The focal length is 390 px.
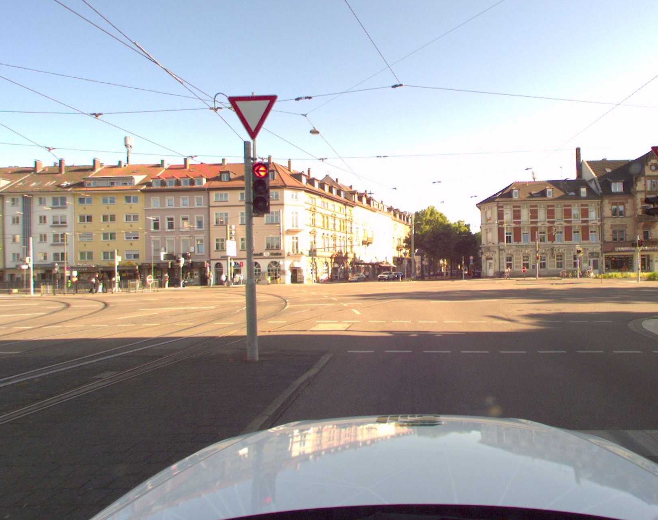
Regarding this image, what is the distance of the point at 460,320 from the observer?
10.5 meters

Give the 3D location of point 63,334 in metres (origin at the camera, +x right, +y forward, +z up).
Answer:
(-6.21, 10.86, -1.80)

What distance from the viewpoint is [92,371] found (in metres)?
6.46

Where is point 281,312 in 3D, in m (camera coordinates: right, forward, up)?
(-1.46, 13.71, -1.76)

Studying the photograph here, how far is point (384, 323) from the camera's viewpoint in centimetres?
1016

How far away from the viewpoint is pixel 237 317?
13.1 metres

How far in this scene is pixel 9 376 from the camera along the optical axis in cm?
651

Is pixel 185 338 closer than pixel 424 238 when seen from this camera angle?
Yes

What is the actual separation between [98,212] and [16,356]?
65.1 metres

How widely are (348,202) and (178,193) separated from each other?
90.7ft

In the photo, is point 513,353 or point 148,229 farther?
point 148,229

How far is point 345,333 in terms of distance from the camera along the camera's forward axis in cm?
875

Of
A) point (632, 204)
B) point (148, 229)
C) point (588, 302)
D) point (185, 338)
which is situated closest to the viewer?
point (185, 338)

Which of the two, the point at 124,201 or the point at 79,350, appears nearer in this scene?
the point at 79,350

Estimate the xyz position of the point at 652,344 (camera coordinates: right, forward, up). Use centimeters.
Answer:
(619, 641, -160)

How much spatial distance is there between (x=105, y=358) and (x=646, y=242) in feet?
208

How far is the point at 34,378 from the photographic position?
628 centimetres

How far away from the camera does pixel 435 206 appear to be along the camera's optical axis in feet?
223

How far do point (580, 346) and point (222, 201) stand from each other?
197 ft

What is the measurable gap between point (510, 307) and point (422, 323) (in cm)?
516

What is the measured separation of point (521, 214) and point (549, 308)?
46.0 meters

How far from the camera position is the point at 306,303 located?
1759 cm

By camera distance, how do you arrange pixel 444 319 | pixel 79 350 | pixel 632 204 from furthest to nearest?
1. pixel 632 204
2. pixel 444 319
3. pixel 79 350
